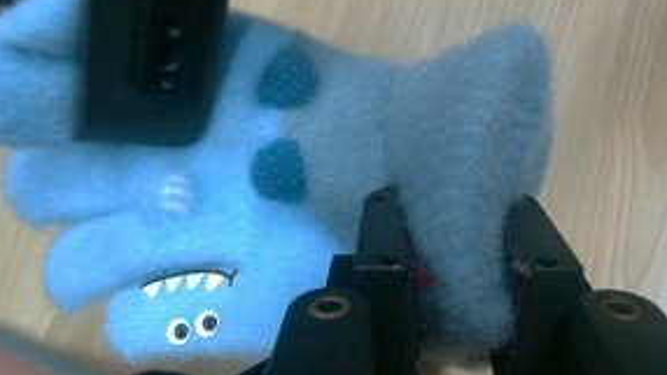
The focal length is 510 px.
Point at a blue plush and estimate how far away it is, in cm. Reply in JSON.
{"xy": [208, 224], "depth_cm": 11.3}
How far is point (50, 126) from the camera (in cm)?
10.5
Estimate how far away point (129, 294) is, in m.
0.113
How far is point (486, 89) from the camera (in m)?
0.089
